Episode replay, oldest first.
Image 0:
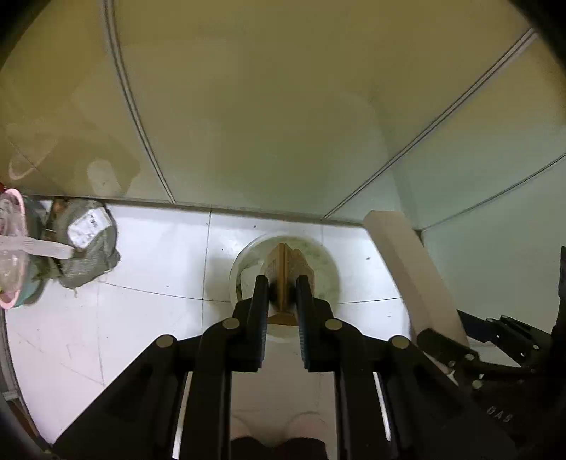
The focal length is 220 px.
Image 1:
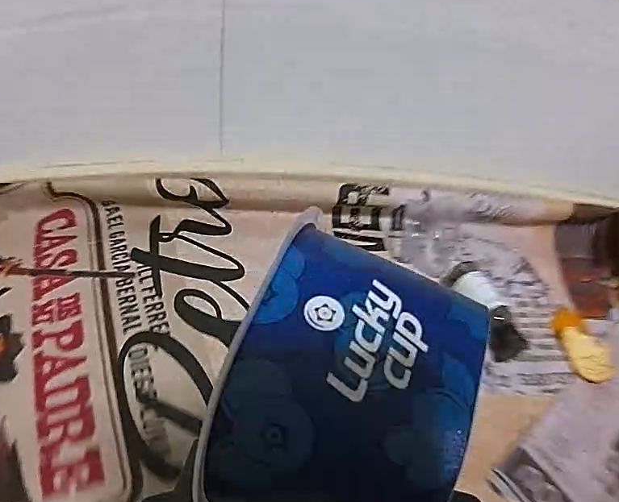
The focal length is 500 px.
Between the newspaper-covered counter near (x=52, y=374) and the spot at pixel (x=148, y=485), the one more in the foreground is the spot at pixel (x=148, y=485).
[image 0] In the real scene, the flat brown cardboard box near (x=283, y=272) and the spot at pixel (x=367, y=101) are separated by 18.1 cm, point to point.
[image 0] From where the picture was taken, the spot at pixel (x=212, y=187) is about 36.2 cm away.
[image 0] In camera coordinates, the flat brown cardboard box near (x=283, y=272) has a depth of 12.7 cm.
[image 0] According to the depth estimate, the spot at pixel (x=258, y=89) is 17.4 cm from the camera.
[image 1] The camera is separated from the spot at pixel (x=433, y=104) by 36.6 cm.
